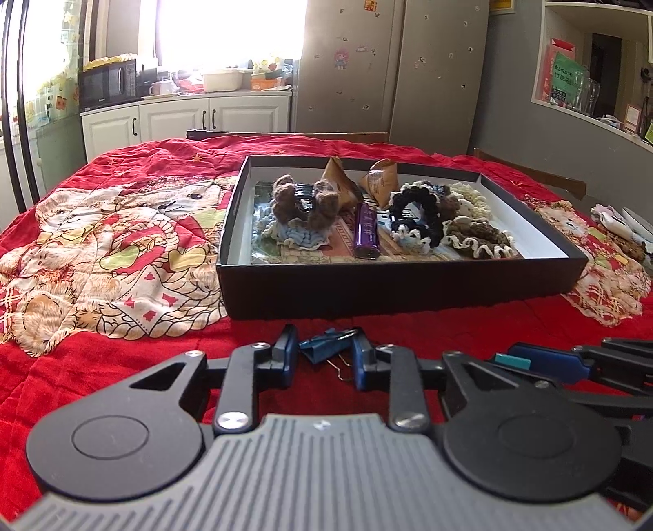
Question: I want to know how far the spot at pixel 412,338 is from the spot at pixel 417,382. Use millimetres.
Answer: ~108 mm

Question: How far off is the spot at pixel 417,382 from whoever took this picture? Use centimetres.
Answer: Roughly 7.7 cm.

